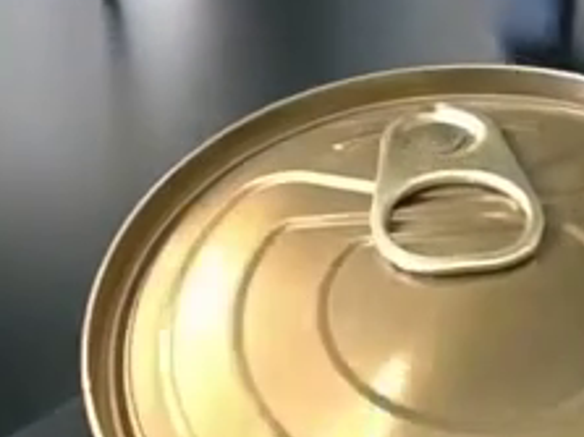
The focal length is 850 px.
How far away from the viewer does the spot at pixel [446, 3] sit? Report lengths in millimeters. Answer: around 304 mm
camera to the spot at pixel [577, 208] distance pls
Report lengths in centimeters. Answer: around 9.9 cm
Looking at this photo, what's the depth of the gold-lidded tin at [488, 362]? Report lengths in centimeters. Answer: around 8.6 cm
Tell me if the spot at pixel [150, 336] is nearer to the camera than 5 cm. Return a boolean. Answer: false
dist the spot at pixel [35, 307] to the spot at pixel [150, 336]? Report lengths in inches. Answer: around 4.7 in
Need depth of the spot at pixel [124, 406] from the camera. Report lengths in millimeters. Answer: around 89 mm
